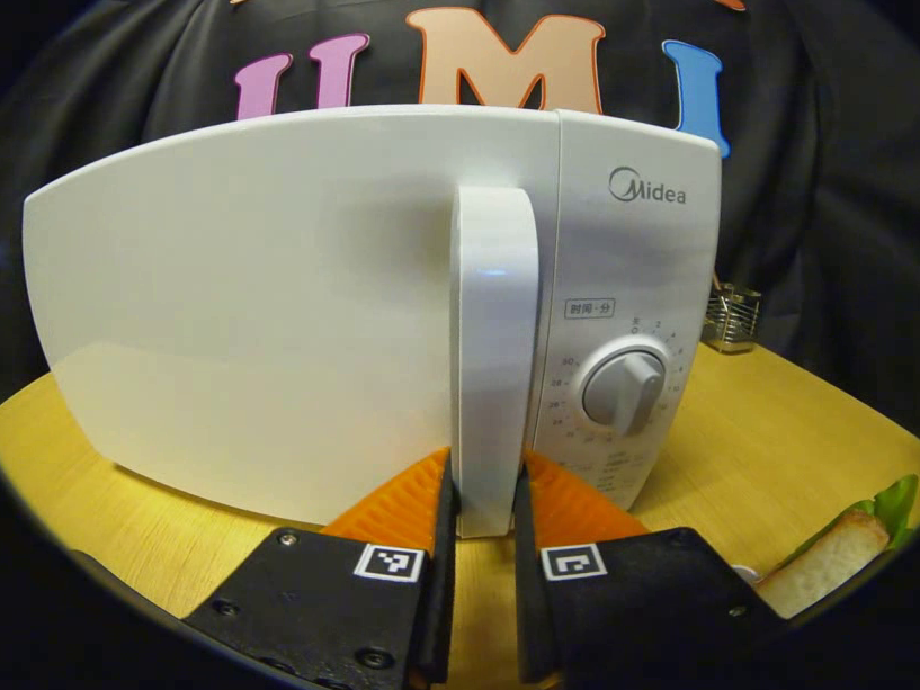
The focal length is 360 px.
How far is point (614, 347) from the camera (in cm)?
12.1
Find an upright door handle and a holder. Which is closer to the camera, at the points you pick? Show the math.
Upright door handle: at (494, 338), depth ≈ 8.6 cm
Holder: at (734, 315), depth ≈ 44.2 cm
Compare the depths: 8.6 < 44.2
Answer: upright door handle
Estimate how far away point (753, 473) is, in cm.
19.6
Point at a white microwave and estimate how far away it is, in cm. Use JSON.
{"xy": [267, 304], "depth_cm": 10.9}
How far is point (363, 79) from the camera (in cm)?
47.1
